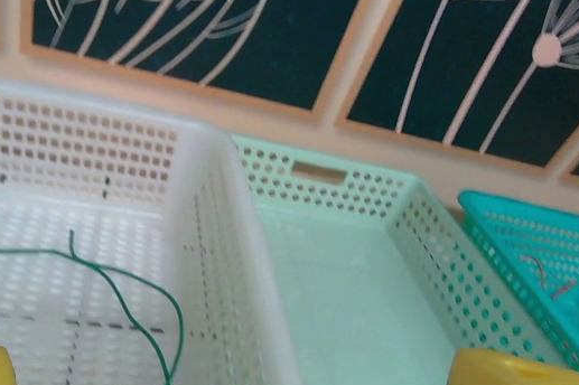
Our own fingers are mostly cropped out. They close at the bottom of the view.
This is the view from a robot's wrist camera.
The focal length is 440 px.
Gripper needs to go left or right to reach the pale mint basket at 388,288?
right

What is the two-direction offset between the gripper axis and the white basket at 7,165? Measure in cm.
20.6 cm left, 7.5 cm down

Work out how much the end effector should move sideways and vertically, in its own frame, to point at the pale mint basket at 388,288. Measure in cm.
16.9 cm right, 21.2 cm down

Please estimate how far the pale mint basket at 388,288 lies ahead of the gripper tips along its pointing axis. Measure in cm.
31.3 cm

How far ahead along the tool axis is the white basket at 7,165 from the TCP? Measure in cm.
31.4 cm

